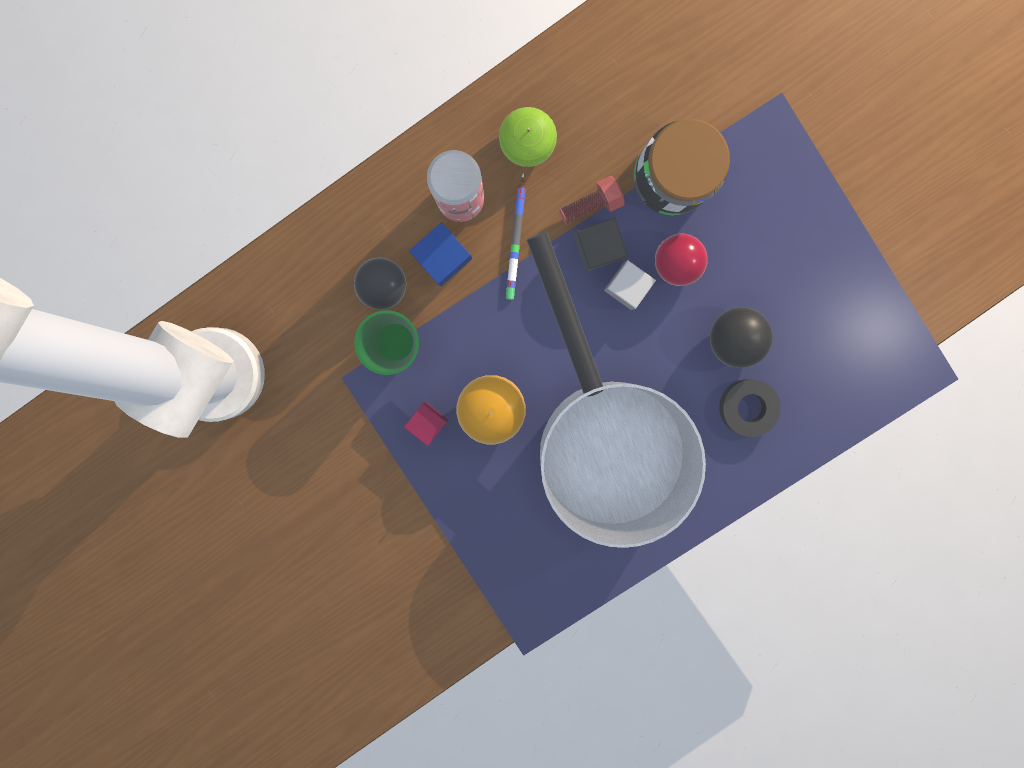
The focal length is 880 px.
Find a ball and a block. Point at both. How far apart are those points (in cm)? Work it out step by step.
Ball: pixel (741, 337), depth ≈ 93.3 cm
Block: pixel (441, 254), depth ≈ 94.7 cm
Gap in the image plane ≈ 33.0 cm
Depth gap = 94.7 - 93.3 = 1.4 cm
Total distance = √(gap in the image plane² + depth gap²) = √(33.0² + 1.4²) = 33.0 cm
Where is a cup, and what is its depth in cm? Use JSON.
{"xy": [386, 342], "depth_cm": 99.2}
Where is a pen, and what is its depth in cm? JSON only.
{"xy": [516, 240], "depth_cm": 98.2}
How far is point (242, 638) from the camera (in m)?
1.015
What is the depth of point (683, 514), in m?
0.919
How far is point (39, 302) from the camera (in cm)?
163.9
